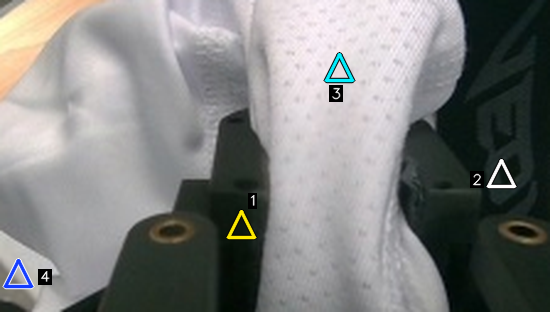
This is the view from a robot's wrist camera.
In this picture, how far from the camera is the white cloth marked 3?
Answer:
0.088 m
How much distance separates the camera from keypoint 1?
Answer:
0.081 m
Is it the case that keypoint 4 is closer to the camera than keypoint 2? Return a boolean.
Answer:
false
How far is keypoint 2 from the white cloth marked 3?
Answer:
0.081 m
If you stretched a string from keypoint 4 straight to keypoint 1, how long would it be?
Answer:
0.299 m
